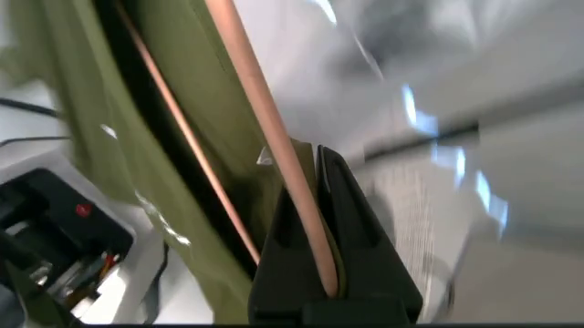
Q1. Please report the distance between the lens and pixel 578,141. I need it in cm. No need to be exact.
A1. ~103cm

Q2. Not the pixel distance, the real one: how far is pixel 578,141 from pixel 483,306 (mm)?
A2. ~723mm

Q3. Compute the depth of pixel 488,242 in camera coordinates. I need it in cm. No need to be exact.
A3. ~138cm

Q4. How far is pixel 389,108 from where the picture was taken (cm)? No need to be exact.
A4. ~138cm

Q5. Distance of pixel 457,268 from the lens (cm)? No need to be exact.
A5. ~139cm

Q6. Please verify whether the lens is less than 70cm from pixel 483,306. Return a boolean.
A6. false

